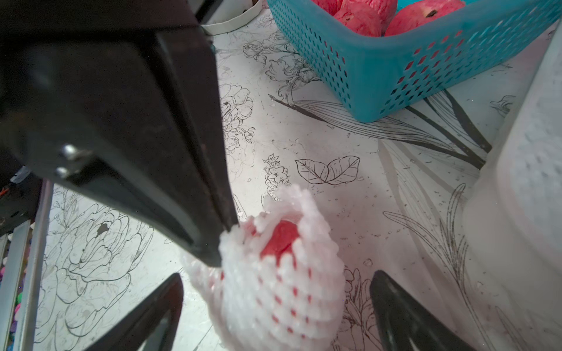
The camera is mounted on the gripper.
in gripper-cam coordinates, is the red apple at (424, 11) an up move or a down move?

up

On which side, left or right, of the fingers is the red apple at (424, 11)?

right

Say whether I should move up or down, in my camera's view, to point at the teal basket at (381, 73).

up

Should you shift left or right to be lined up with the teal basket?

right

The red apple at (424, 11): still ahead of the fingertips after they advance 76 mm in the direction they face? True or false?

true

